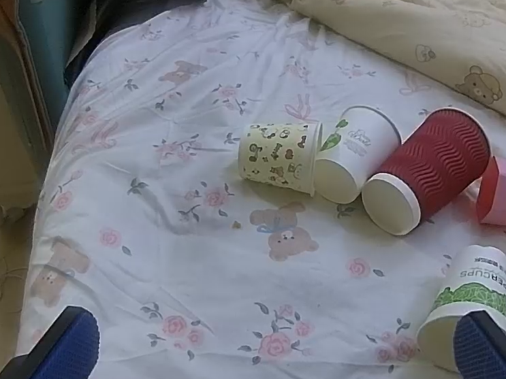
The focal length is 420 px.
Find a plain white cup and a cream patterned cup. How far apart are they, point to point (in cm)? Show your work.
Plain white cup: pixel (355, 154), depth ≈ 37.0 cm
Cream patterned cup: pixel (280, 158), depth ≈ 37.1 cm
Difference in the image plane ≈ 6.7 cm
Depth difference = 37.1 − 37.0 = 0.1 cm
Straight-line distance = √(difference in the image plane² + depth difference²) = √(6.7² + 0.1²) = 6.7 cm
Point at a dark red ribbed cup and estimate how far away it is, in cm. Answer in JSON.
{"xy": [430, 168], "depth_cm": 35.5}
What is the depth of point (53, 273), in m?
0.304
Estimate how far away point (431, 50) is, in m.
0.540
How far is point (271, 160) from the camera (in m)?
0.374
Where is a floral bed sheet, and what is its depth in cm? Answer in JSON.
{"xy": [205, 369], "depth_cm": 27.3}
